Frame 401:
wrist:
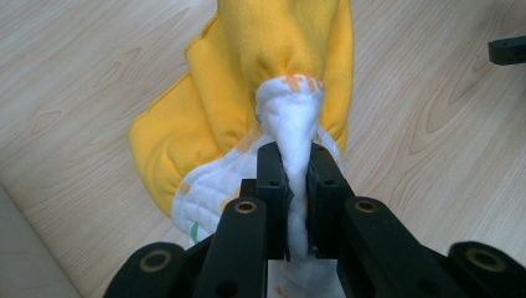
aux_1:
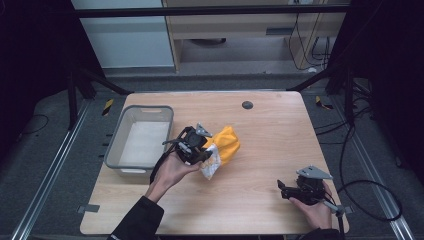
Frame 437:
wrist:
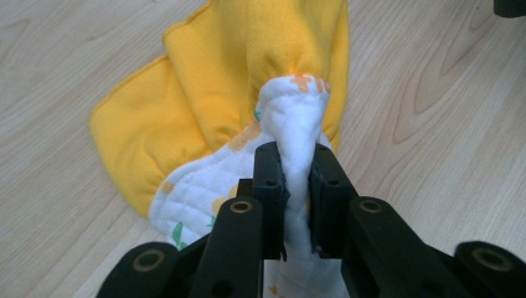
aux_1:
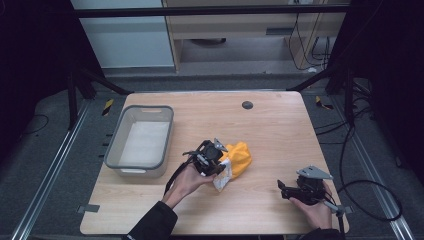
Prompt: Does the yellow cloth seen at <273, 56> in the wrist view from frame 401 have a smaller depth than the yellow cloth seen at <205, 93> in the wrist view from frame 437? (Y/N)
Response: Y

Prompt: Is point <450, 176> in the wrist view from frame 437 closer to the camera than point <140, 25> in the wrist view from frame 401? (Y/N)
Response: Y

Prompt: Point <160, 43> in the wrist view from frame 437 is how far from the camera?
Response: About 7.9 inches

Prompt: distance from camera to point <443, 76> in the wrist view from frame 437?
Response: About 7.7 inches

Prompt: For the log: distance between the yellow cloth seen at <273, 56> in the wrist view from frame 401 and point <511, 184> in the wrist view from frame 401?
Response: About 10.3 inches

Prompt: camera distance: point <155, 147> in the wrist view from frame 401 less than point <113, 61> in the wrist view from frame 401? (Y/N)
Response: Y

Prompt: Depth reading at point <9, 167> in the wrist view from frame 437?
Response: About 6.9 inches

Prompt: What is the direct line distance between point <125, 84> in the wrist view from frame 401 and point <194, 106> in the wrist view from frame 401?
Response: About 5.4 inches

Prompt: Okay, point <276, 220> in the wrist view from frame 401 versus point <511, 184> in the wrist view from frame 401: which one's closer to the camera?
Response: Point <276, 220> in the wrist view from frame 401

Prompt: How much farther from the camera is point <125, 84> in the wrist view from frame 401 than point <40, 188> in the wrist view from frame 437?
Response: 3.7 inches

